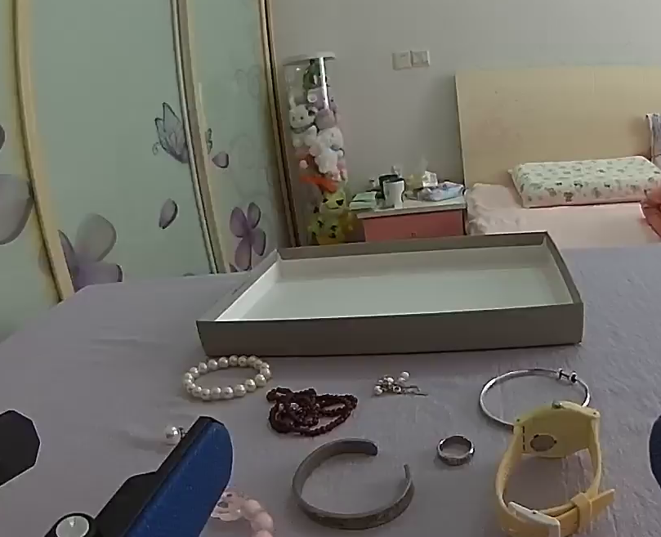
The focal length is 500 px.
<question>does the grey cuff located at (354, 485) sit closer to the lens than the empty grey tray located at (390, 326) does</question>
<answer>yes</answer>
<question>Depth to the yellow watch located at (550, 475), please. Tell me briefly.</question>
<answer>Around 23.4 cm.</answer>
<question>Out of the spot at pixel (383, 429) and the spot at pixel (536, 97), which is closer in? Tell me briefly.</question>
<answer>the spot at pixel (383, 429)</answer>
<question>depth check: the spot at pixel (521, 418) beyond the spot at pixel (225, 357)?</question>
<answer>no</answer>
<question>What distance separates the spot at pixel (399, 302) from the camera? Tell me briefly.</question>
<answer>48.7 cm, roughly.</answer>
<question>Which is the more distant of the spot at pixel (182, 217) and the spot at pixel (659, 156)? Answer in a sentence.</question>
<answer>I think the spot at pixel (659, 156).</answer>
